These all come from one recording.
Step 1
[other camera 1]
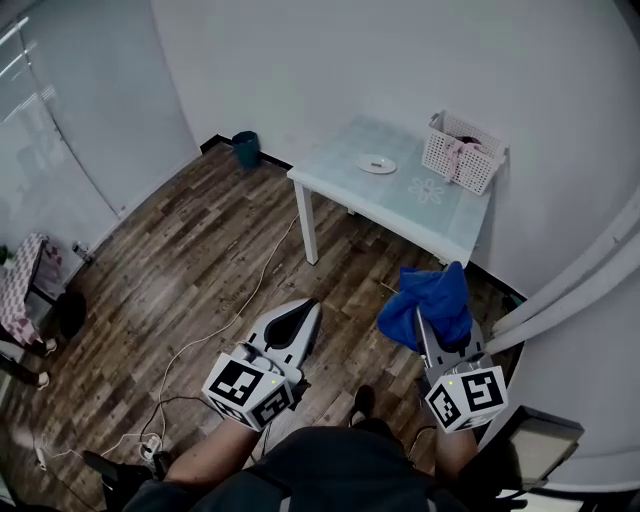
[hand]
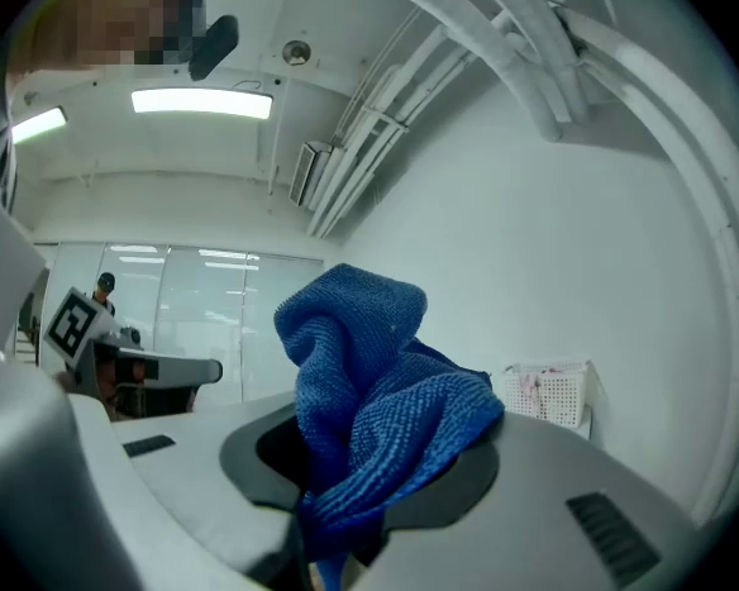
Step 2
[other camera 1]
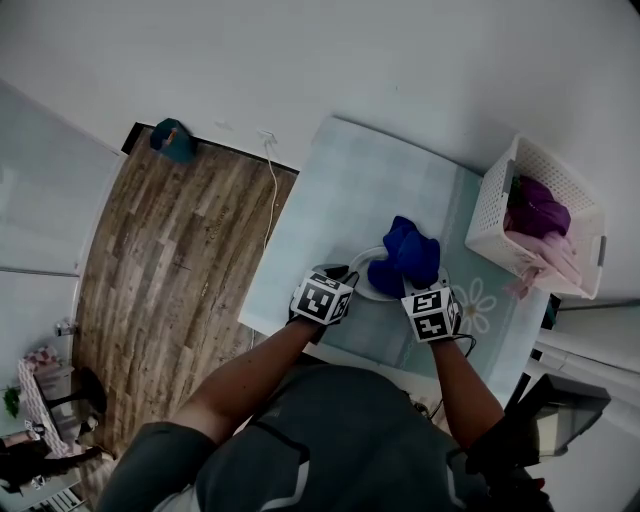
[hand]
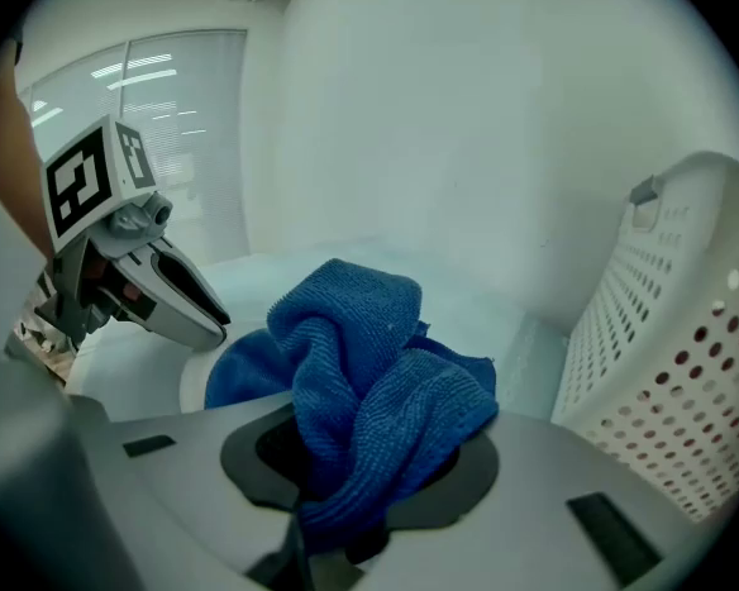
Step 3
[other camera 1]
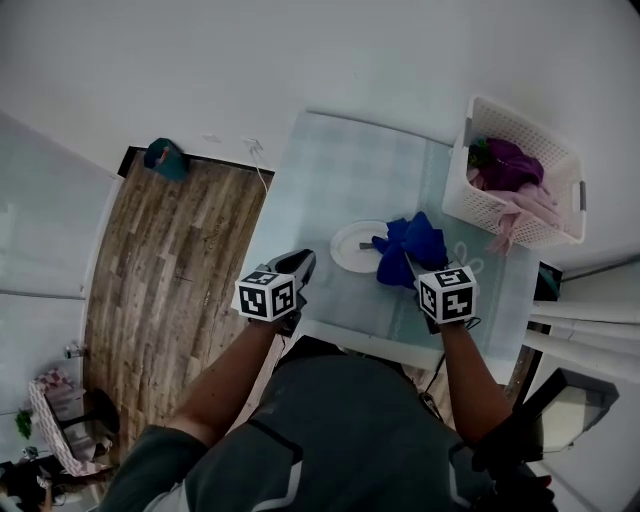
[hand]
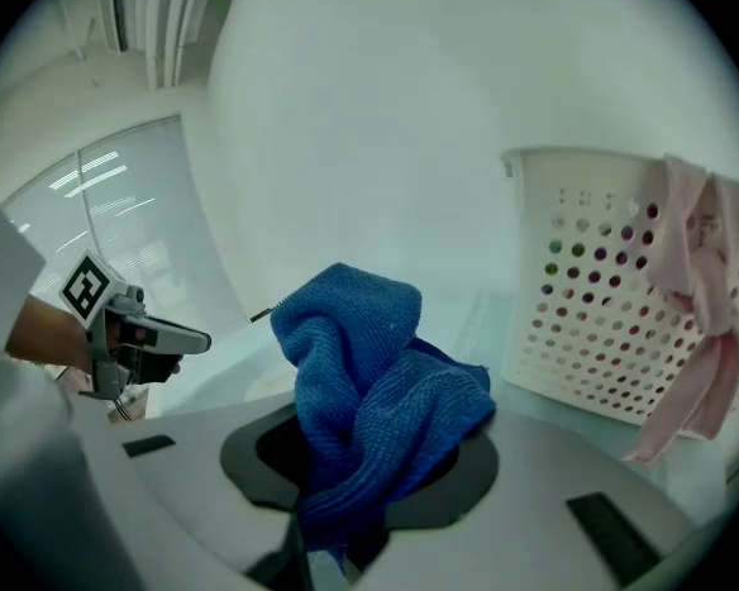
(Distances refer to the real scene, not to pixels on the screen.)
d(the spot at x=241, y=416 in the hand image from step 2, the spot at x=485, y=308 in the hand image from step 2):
1ft
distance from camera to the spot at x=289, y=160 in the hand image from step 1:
7ft
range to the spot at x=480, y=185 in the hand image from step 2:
1ft
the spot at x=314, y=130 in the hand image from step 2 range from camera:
2ft
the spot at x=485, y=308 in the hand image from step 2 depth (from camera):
1ft
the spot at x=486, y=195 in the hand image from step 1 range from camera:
3ft
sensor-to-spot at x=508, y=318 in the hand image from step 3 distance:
1ft
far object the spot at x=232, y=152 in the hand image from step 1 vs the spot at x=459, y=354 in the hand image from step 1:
the spot at x=232, y=152 in the hand image from step 1
